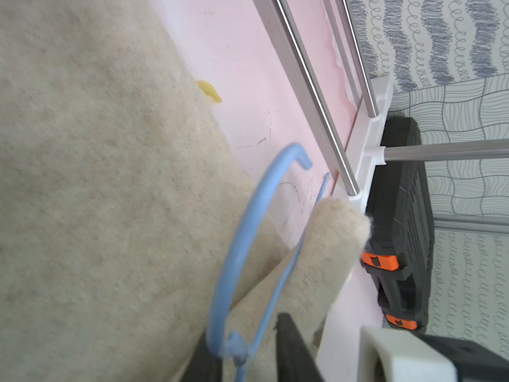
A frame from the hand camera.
Query: How much more must the gripper move forward for its fingers to be level with the cloth seen at column 61, row 189? I need it in cm. Just the number.
Result: 3.5
Query: Find how much the cloth seen at column 61, row 189 is above or below the end effector axis, per the wrist camera. I need it in cm. Just the number. Positive means down.
Result: -3.3
Query: quick check: the cloth seen at column 61, row 189 left or right of the tool tip
Result: left
